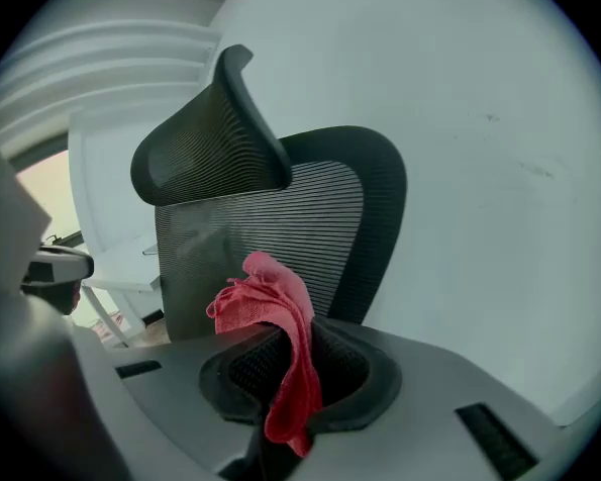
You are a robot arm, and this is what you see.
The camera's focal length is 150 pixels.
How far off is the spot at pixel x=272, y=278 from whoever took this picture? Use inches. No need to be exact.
Close to 5 inches.
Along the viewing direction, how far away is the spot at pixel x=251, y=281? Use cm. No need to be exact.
I'd estimate 12 centimeters.
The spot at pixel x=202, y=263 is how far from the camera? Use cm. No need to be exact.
It's roughly 25 centimeters from the lens.
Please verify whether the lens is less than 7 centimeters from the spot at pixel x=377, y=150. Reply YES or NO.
NO.
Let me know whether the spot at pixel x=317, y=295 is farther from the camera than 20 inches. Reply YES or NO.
NO.
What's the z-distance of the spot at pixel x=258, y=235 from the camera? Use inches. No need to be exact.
It's 8 inches away.
